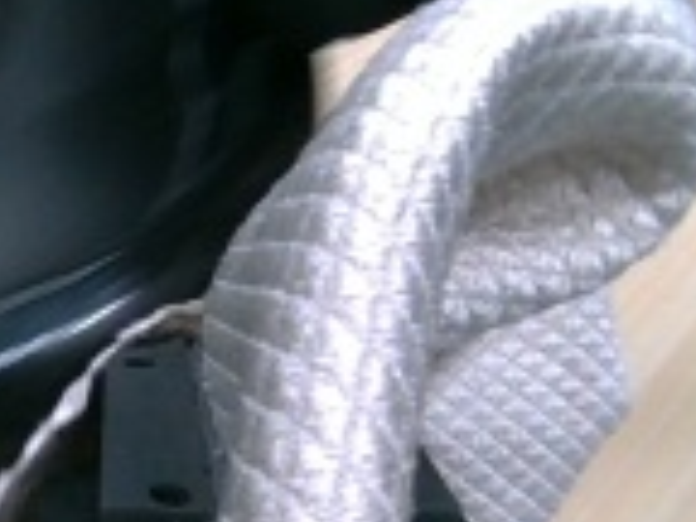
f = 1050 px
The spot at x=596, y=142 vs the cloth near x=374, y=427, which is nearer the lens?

the cloth near x=374, y=427

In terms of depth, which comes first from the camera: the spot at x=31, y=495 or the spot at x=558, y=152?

The spot at x=31, y=495.

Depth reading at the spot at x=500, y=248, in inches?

It's about 4.7 in away.

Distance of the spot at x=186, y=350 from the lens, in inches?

It's roughly 4.0 in from the lens.

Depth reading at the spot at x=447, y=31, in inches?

Roughly 3.7 in.

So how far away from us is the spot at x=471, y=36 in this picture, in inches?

Close to 3.7 in.

